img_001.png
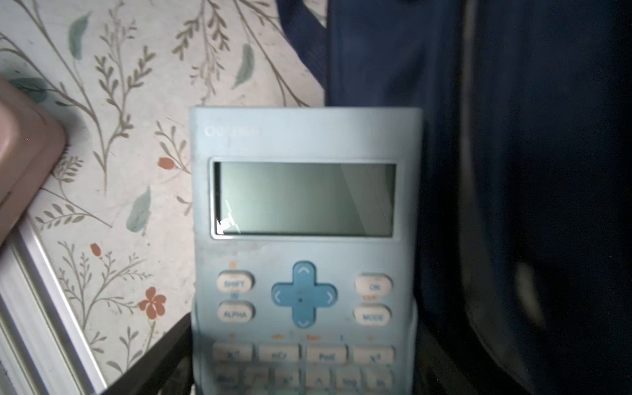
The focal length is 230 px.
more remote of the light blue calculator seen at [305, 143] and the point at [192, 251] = point at [192, 251]
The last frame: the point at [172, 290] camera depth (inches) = 6
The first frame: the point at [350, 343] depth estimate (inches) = 3
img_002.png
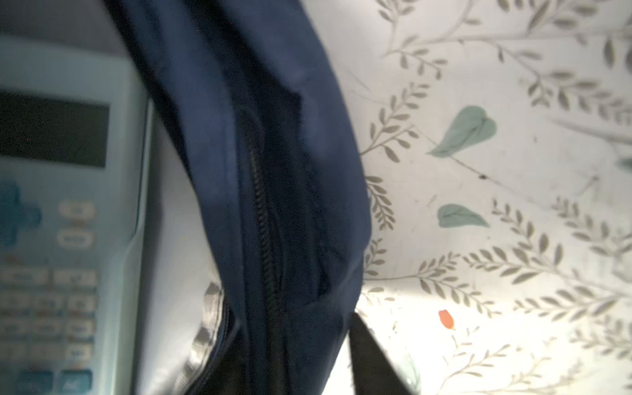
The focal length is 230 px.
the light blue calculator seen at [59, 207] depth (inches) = 3
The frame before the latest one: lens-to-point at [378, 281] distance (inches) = 3
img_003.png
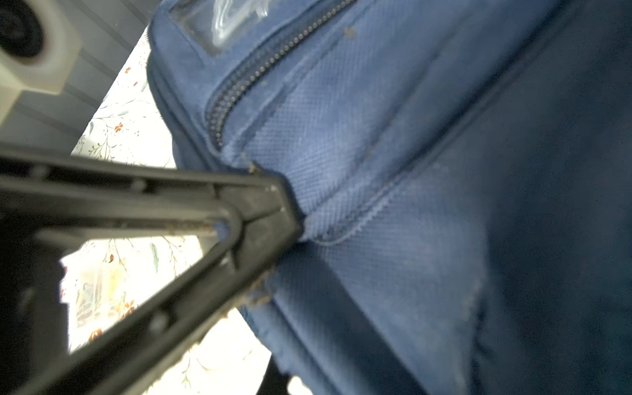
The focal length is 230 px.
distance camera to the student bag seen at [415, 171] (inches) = 2
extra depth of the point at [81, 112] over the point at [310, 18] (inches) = 11
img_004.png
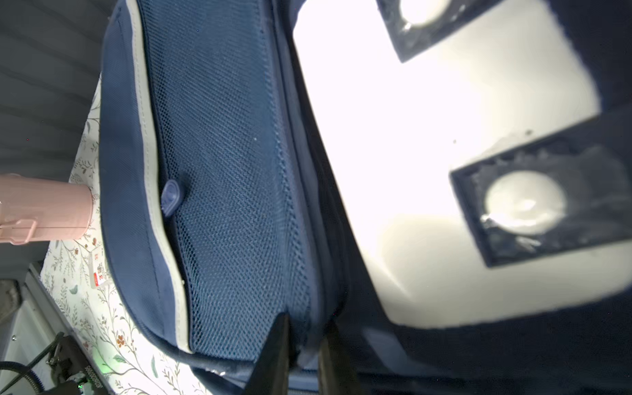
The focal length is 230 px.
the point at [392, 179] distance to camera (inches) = 3
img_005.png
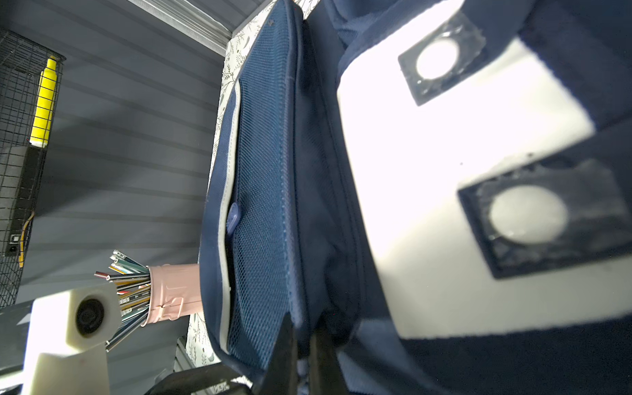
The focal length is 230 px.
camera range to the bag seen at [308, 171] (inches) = 4
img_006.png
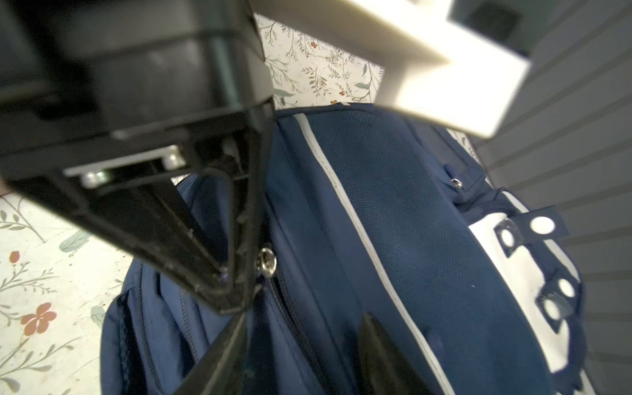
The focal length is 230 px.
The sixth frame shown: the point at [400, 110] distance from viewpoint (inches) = 3
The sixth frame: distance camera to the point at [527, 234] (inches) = 8
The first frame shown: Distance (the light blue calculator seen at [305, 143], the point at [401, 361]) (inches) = 3
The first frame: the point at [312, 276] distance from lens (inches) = 3
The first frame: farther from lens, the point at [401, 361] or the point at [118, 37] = point at [118, 37]
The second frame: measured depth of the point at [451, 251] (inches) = 5
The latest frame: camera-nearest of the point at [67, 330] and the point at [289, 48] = point at [67, 330]
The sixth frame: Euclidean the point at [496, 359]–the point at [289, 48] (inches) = 17
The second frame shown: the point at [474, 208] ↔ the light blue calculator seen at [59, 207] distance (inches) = 7
